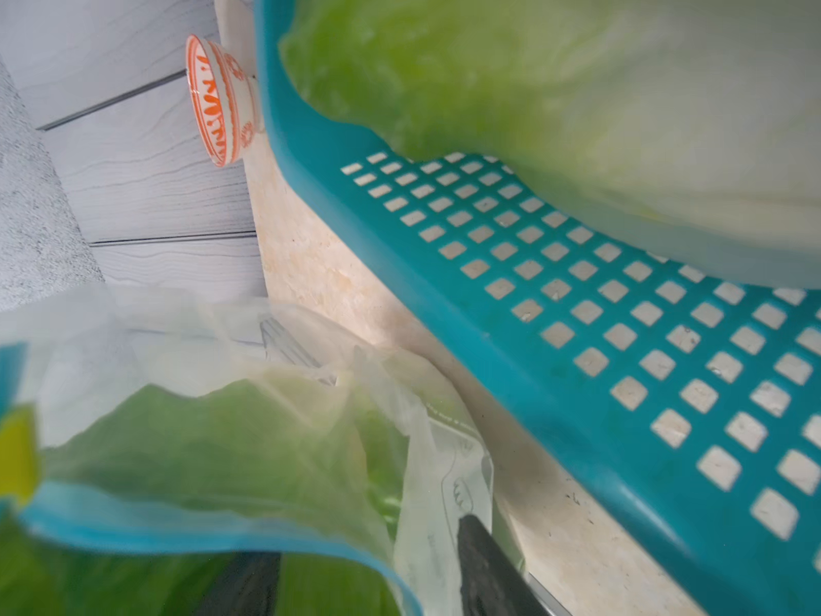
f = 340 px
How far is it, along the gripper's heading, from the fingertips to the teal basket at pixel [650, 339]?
roughly 2.2 centimeters

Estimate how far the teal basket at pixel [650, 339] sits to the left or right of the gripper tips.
right by 7.7 centimeters

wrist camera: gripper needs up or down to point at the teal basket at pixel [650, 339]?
up

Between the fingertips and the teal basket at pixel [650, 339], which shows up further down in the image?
the fingertips

